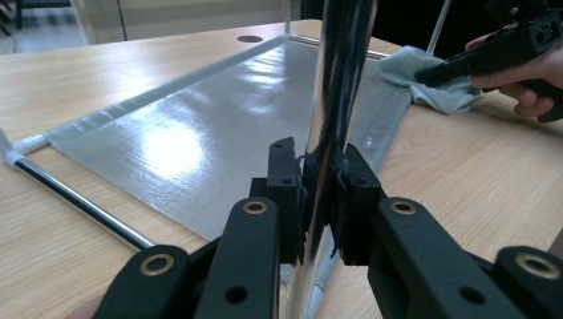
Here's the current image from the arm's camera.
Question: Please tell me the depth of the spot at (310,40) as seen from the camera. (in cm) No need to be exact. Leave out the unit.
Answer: 56

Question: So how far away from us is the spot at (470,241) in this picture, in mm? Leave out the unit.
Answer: 197

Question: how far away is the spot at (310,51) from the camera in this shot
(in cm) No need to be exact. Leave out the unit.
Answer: 51

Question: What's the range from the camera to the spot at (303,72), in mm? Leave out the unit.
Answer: 429

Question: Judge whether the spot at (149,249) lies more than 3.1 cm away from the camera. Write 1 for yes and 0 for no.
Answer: 1

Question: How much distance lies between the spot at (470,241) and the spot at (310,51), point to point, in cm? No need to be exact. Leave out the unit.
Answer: 41

